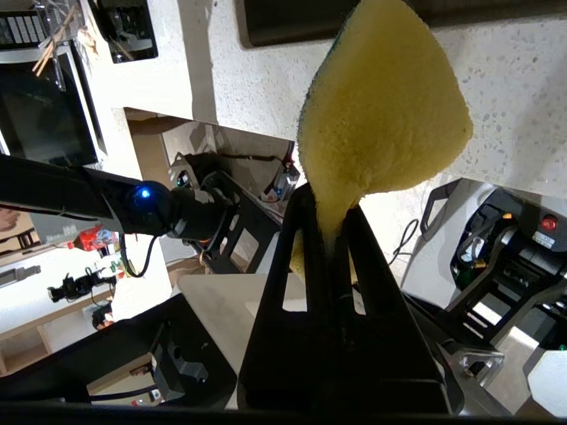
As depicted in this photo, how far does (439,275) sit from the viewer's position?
1.09 metres

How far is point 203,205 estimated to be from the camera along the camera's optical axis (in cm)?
62.2

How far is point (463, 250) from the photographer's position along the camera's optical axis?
1016 mm

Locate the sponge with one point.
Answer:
[378,118]

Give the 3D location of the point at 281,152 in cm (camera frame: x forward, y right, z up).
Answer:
(207.8, -1.1, 32.7)

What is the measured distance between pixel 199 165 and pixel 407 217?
5.563 ft

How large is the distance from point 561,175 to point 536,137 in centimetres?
2.7

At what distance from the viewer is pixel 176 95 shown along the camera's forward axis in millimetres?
676

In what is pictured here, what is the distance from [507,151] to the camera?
0.24 metres

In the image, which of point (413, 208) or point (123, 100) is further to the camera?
point (413, 208)

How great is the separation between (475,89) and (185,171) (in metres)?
2.52

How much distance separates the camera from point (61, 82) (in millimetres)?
1175

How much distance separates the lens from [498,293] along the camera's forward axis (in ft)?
2.95

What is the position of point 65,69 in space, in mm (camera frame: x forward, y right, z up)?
(1169, -668, 440)

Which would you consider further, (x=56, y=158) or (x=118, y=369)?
(x=56, y=158)

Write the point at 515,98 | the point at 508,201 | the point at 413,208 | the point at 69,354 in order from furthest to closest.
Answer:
the point at 413,208, the point at 508,201, the point at 69,354, the point at 515,98

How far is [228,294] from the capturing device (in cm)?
33.3

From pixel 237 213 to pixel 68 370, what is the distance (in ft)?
1.31
